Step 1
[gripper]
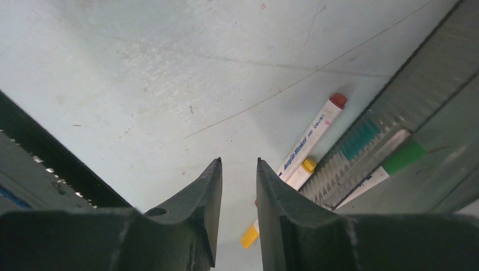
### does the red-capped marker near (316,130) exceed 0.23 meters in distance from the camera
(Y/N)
N

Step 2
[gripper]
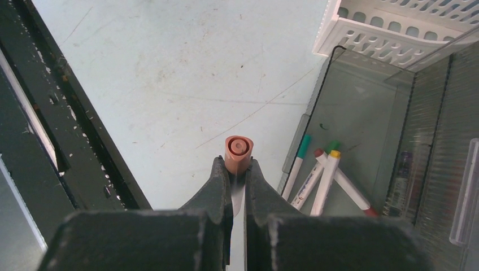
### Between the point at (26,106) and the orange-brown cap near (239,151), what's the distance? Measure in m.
about 0.392 meters

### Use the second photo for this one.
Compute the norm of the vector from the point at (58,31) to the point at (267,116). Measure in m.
about 0.328 meters

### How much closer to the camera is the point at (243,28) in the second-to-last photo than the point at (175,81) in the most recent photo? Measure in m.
0.183 meters

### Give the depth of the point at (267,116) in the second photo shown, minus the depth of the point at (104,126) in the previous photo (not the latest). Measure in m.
0.132 meters

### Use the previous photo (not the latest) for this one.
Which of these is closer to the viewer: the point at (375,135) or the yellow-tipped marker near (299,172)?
the point at (375,135)

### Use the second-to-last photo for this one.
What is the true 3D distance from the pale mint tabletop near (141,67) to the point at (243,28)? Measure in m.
about 0.075 meters

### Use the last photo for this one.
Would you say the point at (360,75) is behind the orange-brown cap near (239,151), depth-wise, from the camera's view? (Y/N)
Y

